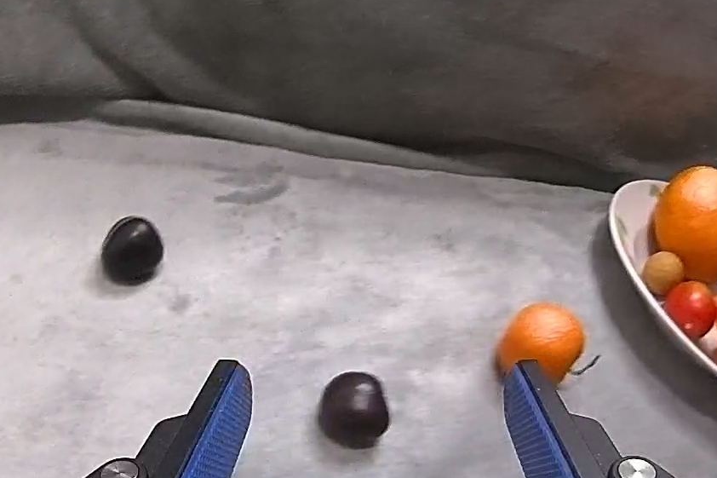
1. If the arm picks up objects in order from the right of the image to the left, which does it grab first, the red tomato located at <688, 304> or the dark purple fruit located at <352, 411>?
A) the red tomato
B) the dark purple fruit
A
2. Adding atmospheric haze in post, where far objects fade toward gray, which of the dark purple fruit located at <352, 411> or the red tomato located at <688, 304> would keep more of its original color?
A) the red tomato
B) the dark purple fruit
B
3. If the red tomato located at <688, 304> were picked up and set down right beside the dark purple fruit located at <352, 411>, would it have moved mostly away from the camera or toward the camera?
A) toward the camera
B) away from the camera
A
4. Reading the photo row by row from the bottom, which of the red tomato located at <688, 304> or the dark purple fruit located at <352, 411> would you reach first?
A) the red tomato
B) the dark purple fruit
B
